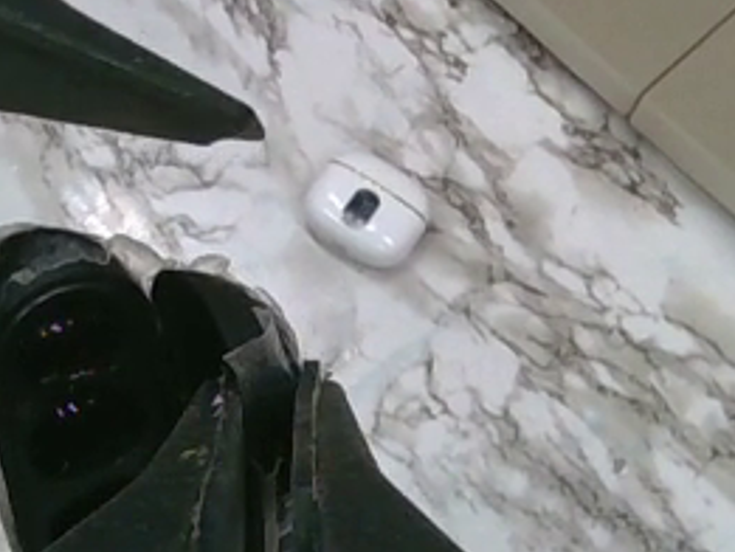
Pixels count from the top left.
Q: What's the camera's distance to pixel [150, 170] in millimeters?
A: 517mm
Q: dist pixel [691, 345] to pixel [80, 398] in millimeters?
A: 407mm
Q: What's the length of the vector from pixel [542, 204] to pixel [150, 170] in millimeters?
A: 184mm
